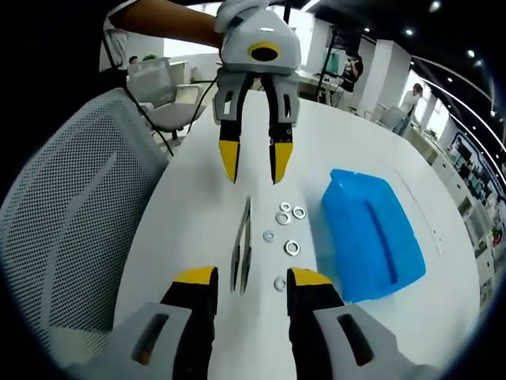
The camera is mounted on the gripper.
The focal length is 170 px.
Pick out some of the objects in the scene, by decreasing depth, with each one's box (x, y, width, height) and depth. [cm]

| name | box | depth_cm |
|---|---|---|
| gray mesh chair | [127, 58, 78, 81] | 102.4 |
| metal washer | [279, 202, 13, 10] | 22.2 |
| metal washer | [292, 206, 14, 14] | 21.7 |
| metal washer | [275, 211, 17, 15] | 20.8 |
| metal tweezers | [231, 196, 20, 98] | 19.7 |
| metal washer | [262, 230, 12, 13] | 18.8 |
| metal washer | [284, 240, 16, 16] | 18.3 |
| blue plastic tray | [323, 169, 102, 133] | 17.9 |
| metal washer | [274, 276, 12, 16] | 15.1 |

